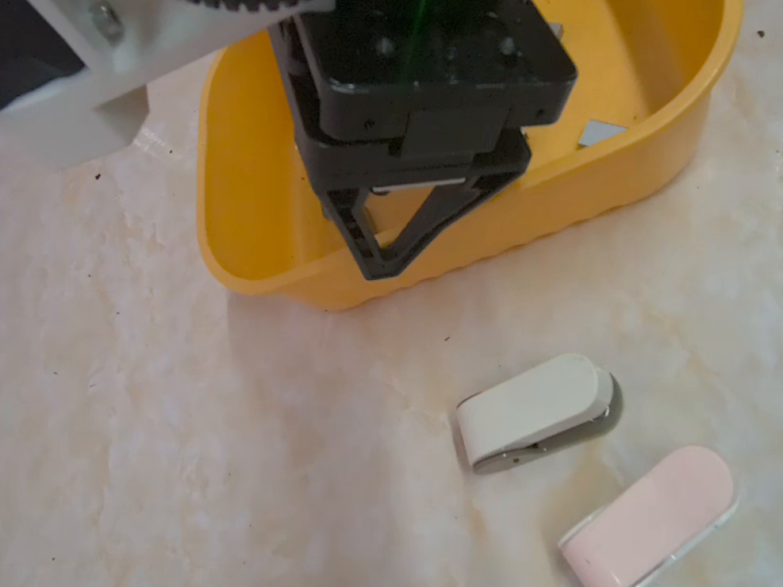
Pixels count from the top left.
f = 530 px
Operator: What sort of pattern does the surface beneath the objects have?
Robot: It has a marble-like pattern of soft cream, pinkish and pale grey patches.
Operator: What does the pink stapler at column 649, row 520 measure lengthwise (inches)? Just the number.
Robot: 2.4
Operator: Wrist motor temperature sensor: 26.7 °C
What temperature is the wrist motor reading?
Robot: 26.7 °C
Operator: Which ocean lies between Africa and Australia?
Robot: The Indian Ocean lies between Africa and Australia.
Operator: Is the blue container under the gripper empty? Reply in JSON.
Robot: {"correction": "The container under the gripper is yellow, not blue.", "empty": false, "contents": "at least one small pale flat piece"}
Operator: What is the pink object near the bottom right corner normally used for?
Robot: Stapling sheets of paper together
